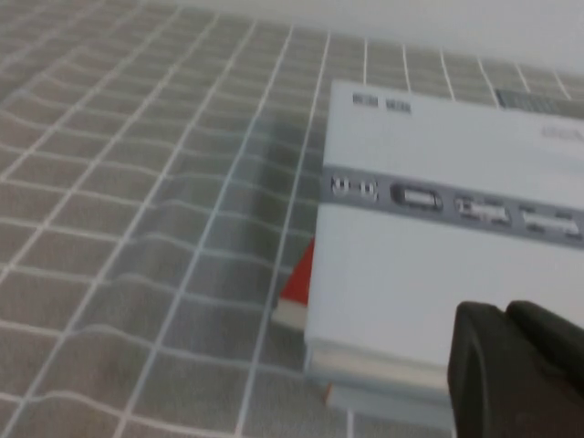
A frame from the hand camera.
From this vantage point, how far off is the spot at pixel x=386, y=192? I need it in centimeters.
31.4 centimeters
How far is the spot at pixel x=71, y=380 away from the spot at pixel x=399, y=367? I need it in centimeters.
14.6 centimeters
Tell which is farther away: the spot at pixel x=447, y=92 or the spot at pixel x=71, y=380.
the spot at pixel x=447, y=92
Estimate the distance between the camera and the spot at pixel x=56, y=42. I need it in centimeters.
57.6 centimeters
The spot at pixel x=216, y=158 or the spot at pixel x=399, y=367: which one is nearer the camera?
the spot at pixel x=399, y=367
